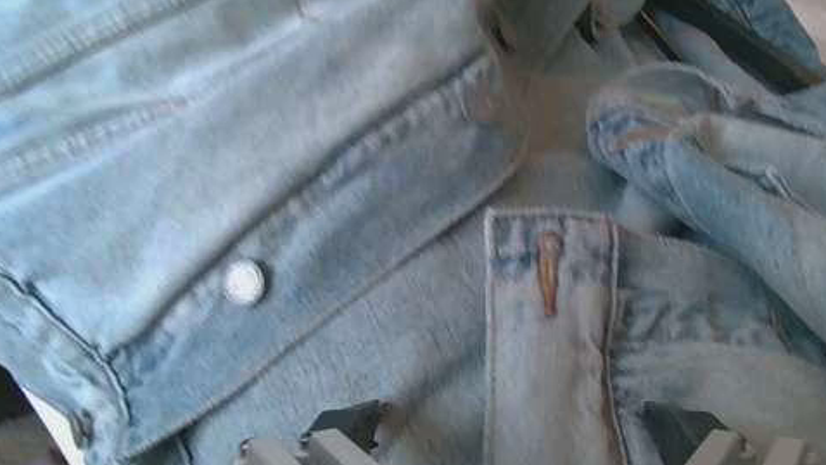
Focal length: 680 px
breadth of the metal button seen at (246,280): 0.6 inches
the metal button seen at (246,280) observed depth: 9.1 inches
